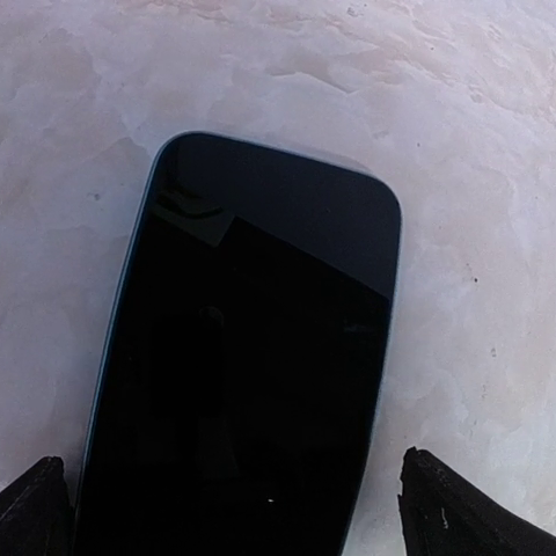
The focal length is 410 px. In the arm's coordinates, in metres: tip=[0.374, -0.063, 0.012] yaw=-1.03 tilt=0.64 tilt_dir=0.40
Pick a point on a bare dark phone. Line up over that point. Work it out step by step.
Bare dark phone: at (242, 367)
Where the gripper would land: (232, 474)
Error right in the image ≈ 0.003 m
Error up in the image ≈ 0.028 m
Image right, in the arm's axes = (cos(yaw), sin(yaw)) = (cos(-1.03), sin(-1.03)) = (0.515, -0.857)
Image up, in the arm's axes = (-sin(yaw), cos(yaw)) = (0.857, 0.515)
Move = error right · image right + error up · image up = 0.003 · (0.515, -0.857) + 0.028 · (0.857, 0.515) = (0.026, 0.012) m
New position = tip + move = (0.374, -0.063) + (0.026, 0.012) = (0.400, -0.051) m
Distance to move = √(0.026² + 0.012²) = 0.029 m
Already lined up (within 0.02 m)? 0.029 ≥ 0.02, so no
